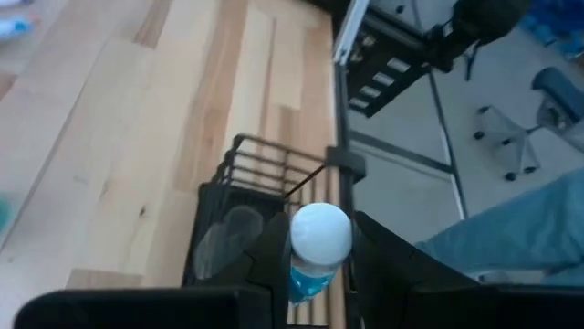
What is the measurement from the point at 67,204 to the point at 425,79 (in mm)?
2500

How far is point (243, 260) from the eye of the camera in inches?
2.71

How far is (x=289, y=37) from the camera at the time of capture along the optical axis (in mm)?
431

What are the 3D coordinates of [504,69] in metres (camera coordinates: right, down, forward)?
(2.252, -1.043, 3.128)

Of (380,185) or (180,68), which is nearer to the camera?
(180,68)

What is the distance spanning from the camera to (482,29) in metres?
0.509

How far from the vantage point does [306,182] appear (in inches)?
12.48

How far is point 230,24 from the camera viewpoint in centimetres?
38.6

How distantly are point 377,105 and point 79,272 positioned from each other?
0.619 m

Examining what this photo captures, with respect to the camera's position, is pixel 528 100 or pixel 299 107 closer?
pixel 299 107

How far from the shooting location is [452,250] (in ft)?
2.955

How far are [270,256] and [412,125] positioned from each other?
6.758ft

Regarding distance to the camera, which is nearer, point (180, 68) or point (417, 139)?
point (180, 68)

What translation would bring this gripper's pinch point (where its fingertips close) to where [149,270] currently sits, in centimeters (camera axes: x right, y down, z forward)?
(-12.3, 6.1, 11.9)

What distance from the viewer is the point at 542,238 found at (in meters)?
0.711

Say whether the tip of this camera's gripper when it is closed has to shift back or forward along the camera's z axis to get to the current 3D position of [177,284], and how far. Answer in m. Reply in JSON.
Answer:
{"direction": "forward", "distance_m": 0.123}

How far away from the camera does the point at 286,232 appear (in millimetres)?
87

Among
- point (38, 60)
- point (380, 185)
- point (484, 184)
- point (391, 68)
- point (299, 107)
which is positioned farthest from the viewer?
point (484, 184)

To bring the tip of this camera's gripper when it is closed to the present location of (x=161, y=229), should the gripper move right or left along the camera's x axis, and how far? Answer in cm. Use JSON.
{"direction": "left", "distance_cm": 12.0}

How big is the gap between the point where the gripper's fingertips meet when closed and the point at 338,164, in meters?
0.253

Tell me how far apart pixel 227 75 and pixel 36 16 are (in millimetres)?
181

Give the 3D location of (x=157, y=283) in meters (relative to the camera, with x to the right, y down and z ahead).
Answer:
(-0.106, 0.090, 0.227)

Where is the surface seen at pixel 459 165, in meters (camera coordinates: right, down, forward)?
(1.127, -0.011, 1.998)

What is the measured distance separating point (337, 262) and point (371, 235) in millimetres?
17

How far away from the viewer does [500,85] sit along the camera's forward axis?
2.919 meters

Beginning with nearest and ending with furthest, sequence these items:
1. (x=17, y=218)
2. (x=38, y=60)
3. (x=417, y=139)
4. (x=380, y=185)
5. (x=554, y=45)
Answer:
(x=17, y=218) → (x=38, y=60) → (x=380, y=185) → (x=417, y=139) → (x=554, y=45)

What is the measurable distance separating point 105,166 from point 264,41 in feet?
0.850
